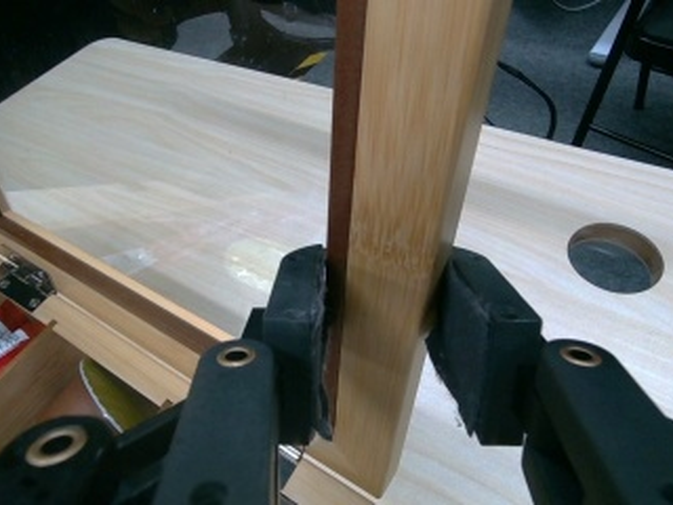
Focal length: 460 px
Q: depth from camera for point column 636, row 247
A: approximately 26.6 centimetres
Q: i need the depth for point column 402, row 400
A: approximately 9.9 centimetres
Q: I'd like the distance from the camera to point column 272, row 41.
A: approximately 155.9 centimetres
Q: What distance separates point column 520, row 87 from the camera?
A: approximately 135.0 centimetres
